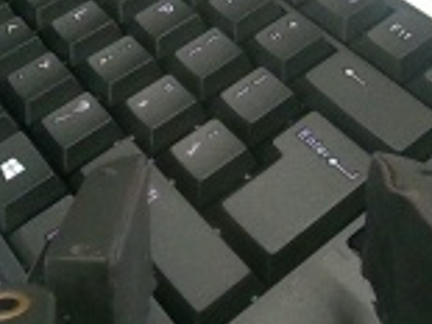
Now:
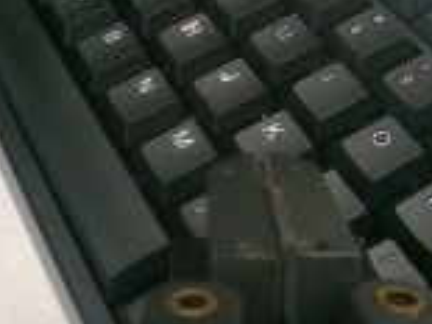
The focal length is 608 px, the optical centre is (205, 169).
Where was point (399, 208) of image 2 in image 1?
[140, 15]
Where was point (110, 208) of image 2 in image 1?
out of view
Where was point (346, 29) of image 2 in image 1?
out of view
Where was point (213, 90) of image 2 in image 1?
out of view
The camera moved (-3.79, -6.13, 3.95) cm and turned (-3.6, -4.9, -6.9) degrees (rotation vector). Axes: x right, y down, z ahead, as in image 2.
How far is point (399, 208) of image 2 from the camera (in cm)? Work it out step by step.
Match in image 1: (140, 15)
Lens distortion: small
With the camera's turn undone = (140, 15) rotated by (3.6, 4.9, 6.9) degrees = (213, -29)
Shift in y = -29 − 208 = -237 px
Pixels from centre = -29 − 169 = -198 px
Depth = (focal length × move down − pixels from centre × move ahead) ÷ shift = (608 × (-6.13) − (-198) × 3.95) ÷ (-237) = (-3727.04 − (-782.1)) ÷ (-237) = -2944.94 ÷ (-237) = 12.4 cm
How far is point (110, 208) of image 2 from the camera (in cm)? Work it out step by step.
Match in image 1: out of view, so can't triangulate
Depth by eye ≈ 13.3 cm
